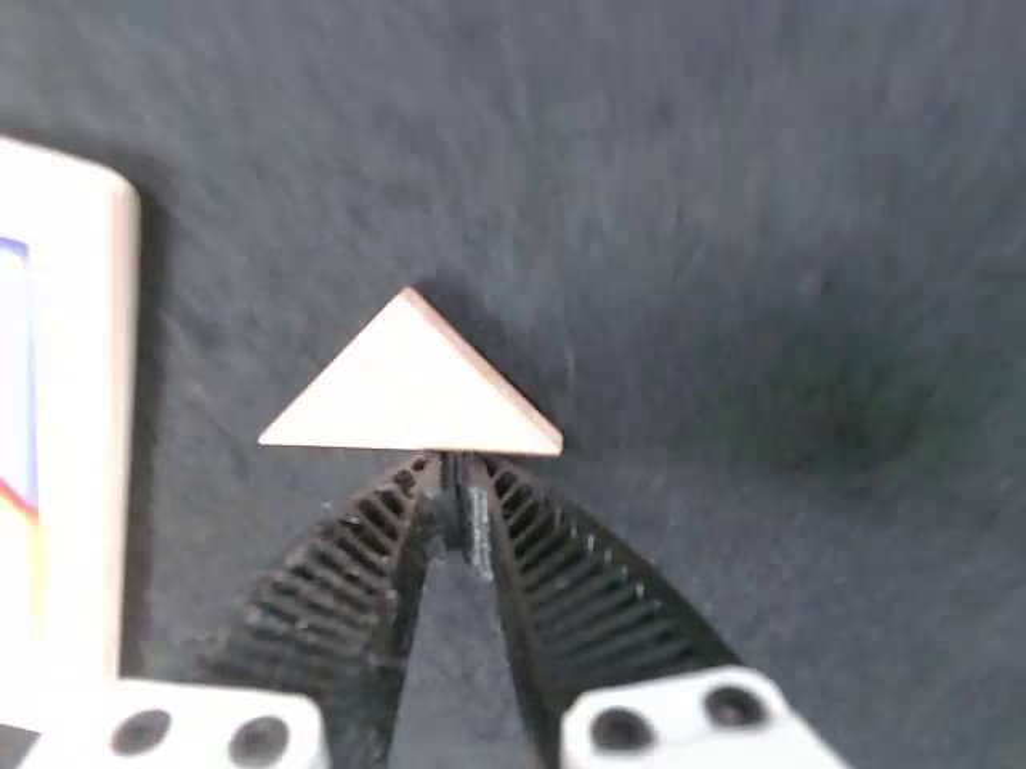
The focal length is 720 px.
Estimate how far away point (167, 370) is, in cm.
12.0
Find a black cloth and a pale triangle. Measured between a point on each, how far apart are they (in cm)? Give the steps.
Black cloth: at (720, 194), depth ≈ 10.2 cm
Pale triangle: at (409, 393), depth ≈ 11.4 cm
Gap across the image ≈ 5.4 cm
Depth gap = 11.4 - 10.2 = 1.2 cm
Distance = √(gap across the image² + depth gap²) = √(5.4² + 1.2²) = 5.5 cm
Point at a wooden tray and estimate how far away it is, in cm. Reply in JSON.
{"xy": [88, 417], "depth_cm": 12.0}
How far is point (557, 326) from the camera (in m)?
0.11
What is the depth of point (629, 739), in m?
0.08
